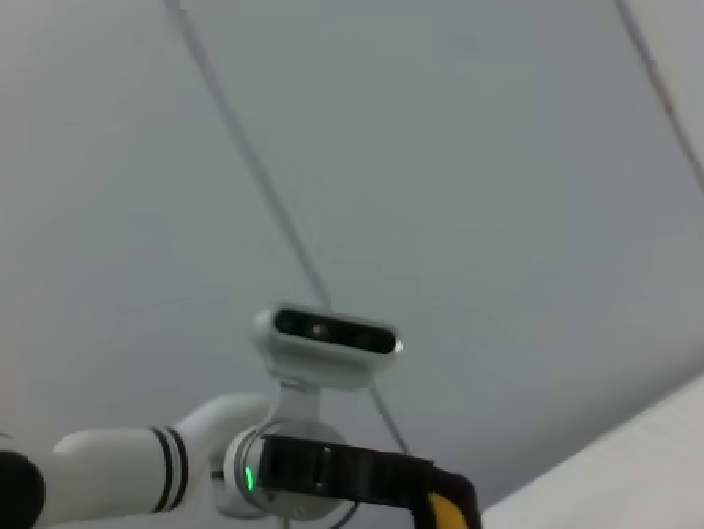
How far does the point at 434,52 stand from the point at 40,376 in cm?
51.3

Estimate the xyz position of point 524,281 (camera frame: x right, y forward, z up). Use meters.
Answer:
(0.179, 0.995, -0.018)

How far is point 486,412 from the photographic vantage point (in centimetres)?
99.6

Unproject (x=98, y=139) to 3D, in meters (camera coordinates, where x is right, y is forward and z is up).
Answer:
(-0.253, 0.951, 0.125)

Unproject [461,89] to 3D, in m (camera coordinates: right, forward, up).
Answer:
(0.113, 0.982, 0.181)

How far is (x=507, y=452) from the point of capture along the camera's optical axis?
99.9cm

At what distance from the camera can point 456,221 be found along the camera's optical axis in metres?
0.99

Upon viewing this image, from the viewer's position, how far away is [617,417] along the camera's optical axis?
1005mm

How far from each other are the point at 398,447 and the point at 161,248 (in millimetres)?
319

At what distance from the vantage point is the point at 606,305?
100.0cm

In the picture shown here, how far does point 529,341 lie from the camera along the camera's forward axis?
3.268 ft

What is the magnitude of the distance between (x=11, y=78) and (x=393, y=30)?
38.2cm

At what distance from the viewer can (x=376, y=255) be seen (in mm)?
982

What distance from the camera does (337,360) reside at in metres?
0.67

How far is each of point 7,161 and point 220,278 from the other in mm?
238

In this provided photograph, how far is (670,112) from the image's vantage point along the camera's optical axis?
3.278 feet

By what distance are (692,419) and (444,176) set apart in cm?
33.2

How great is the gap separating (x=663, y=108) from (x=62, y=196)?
0.62 m
